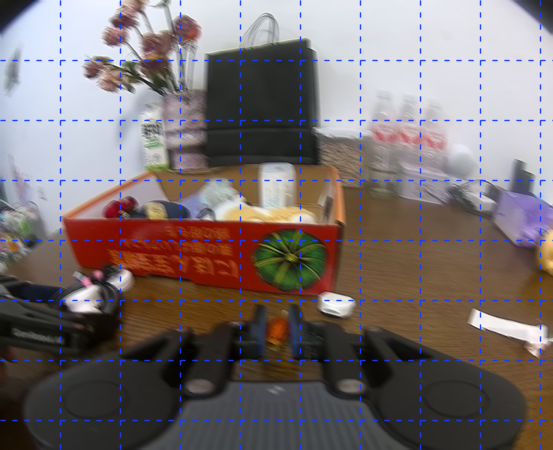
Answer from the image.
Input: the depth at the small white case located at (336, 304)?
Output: In this image, the depth of the small white case located at (336, 304) is roughly 0.195 m.
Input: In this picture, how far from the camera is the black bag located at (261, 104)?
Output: The distance between the lens and the black bag located at (261, 104) is 0.491 m.
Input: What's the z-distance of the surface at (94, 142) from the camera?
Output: The surface at (94, 142) sits 0.791 m from the camera.
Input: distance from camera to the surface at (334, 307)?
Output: Relative to the camera, the surface at (334, 307) sits at a depth of 0.194 m.
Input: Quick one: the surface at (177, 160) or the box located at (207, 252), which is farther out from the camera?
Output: Between the box located at (207, 252) and the surface at (177, 160), the more distant from the lens is the surface at (177, 160).
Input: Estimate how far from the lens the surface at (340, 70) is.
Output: In this image, the depth of the surface at (340, 70) is roughly 0.493 m.
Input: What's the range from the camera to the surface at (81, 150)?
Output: Seen from the camera, the surface at (81, 150) lies at a depth of 0.830 m.
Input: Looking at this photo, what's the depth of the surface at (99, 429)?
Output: The camera sees the surface at (99, 429) at a depth of 0.033 m.
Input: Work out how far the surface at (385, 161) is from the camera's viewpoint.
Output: In camera coordinates, the surface at (385, 161) has a depth of 0.474 m.
